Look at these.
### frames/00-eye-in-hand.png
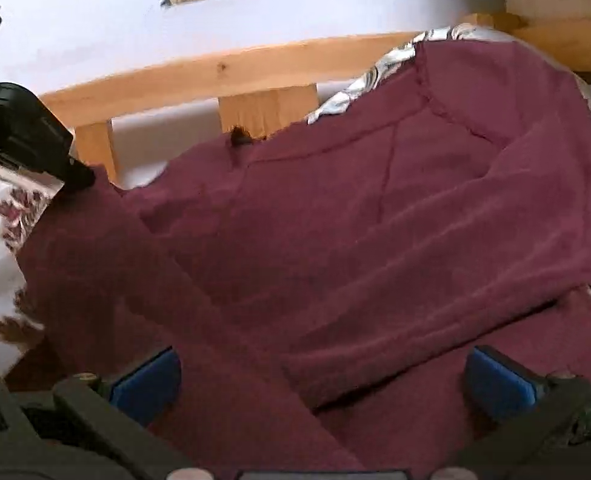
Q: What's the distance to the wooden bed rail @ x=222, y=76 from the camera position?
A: That's 51.2 centimetres.
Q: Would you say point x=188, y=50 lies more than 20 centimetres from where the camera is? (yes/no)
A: yes
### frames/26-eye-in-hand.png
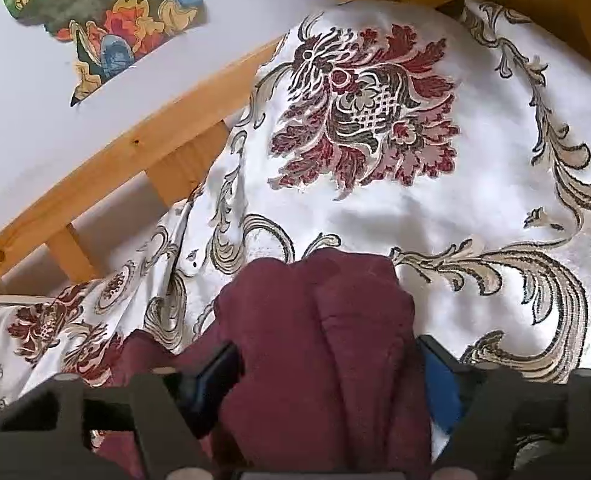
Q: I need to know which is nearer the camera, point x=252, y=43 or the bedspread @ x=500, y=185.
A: I'd say the bedspread @ x=500, y=185.
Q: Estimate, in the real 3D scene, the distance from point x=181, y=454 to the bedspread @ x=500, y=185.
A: Straight line: 21.9 centimetres.
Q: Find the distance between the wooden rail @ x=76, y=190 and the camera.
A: About 56.3 centimetres.
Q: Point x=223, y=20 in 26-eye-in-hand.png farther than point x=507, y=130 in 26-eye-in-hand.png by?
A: About 32.8 centimetres.
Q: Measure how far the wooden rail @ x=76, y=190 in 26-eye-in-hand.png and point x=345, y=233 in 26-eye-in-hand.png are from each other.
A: They're about 44.7 centimetres apart.
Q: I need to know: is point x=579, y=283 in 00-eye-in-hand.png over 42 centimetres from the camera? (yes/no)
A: no
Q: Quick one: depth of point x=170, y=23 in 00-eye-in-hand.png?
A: 55.1 centimetres, roughly.
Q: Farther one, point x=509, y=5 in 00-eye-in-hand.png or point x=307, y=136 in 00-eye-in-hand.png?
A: That would be point x=509, y=5 in 00-eye-in-hand.png.
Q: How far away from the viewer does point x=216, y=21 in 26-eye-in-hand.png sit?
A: It's 57.2 centimetres away.
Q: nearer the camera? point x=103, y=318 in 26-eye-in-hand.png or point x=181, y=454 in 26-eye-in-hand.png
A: It's point x=181, y=454 in 26-eye-in-hand.png.
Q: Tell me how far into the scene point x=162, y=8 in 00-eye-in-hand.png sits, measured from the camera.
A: 54.4 centimetres, roughly.
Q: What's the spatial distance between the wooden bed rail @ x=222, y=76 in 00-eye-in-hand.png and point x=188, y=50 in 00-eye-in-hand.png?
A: Approximately 9.9 centimetres.
